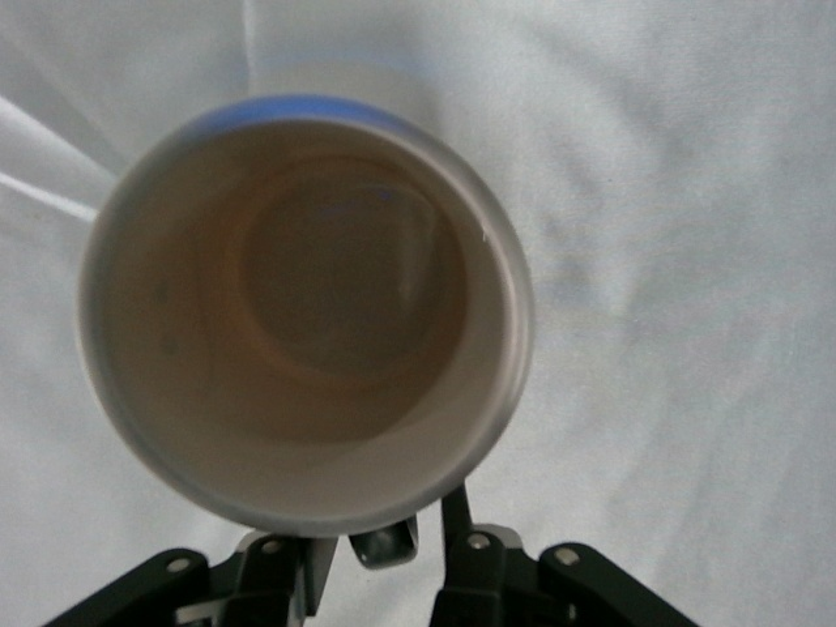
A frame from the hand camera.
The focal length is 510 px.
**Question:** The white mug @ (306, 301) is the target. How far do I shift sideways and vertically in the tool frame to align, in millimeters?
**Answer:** Move the gripper 29 mm left and 63 mm up.

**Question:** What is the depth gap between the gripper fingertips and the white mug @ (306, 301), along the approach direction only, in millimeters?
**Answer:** Around 18 mm forward.

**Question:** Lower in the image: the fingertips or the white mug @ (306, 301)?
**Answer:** In the image, the fingertips appear lower than the white mug @ (306, 301).

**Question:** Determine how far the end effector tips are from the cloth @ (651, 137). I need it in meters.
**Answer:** Roughly 0.151 m.

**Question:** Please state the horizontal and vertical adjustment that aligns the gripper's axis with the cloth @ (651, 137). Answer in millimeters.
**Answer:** To center the cloth @ (651, 137) on the tool axis, the gripper moves 90 mm right and 119 mm up.

